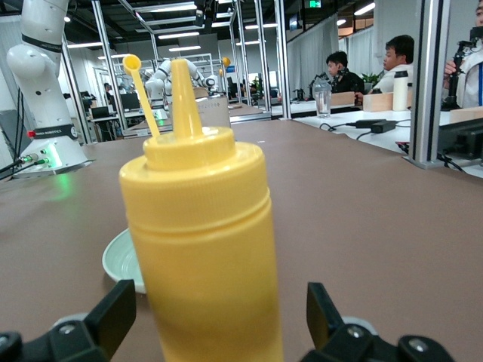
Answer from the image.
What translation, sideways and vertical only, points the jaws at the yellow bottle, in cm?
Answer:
left: 0.5 centimetres, then up: 6.3 centimetres
